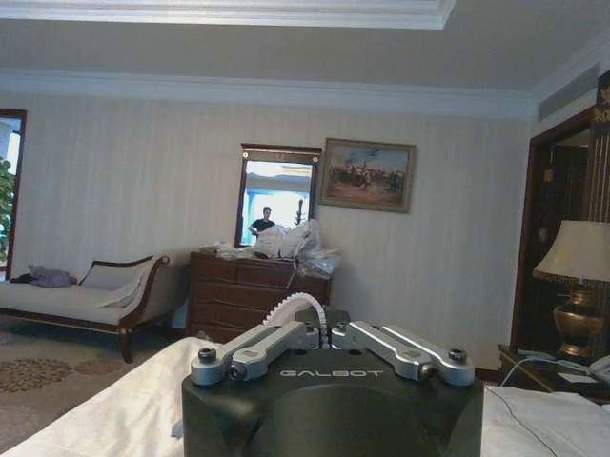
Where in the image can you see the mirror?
[277,199]

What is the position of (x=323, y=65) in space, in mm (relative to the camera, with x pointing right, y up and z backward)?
(188, 1357, -3035)

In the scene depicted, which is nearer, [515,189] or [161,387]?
[161,387]

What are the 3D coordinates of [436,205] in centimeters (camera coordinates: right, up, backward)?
(118.6, 23.2, -327.1)

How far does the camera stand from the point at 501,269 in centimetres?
317.5

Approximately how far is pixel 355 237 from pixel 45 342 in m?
2.727

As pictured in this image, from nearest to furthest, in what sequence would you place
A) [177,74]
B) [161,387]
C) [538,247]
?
[161,387], [538,247], [177,74]

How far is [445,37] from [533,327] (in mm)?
2288

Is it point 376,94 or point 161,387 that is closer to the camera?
point 161,387

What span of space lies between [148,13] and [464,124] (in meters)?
2.641

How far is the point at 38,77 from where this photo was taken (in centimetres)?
381.6

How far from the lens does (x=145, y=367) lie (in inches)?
49.24

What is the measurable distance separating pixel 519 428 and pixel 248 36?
2752 mm

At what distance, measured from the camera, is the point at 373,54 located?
9.103 ft

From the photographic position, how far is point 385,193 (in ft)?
10.931

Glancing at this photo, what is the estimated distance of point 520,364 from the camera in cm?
181.9

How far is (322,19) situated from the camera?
243.2cm

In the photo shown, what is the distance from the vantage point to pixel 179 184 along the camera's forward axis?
357.3 cm
